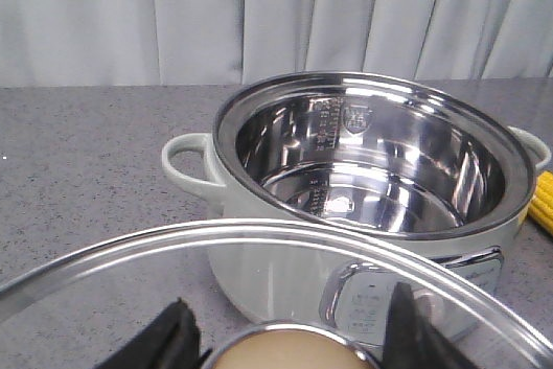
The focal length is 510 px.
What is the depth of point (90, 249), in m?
0.18
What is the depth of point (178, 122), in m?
0.64
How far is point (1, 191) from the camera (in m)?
0.50
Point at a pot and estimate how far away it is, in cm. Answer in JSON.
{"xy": [383, 157], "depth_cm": 48.6}
